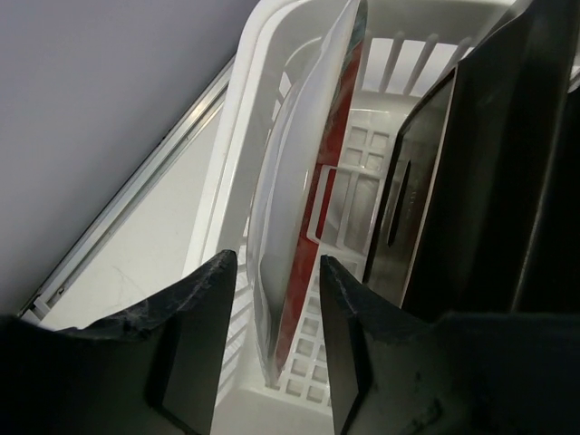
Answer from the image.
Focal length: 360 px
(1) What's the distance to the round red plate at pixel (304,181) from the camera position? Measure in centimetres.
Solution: Estimated at 12 centimetres.
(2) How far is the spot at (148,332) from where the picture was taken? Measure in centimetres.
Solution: That's 6 centimetres.
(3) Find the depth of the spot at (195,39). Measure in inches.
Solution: It's roughly 13 inches from the lens.
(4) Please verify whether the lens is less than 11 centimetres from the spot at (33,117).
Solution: Nope.
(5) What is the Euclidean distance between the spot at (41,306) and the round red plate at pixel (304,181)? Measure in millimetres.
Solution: That's roughly 397 millimetres.
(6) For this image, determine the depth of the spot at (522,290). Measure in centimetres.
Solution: 11 centimetres from the camera.
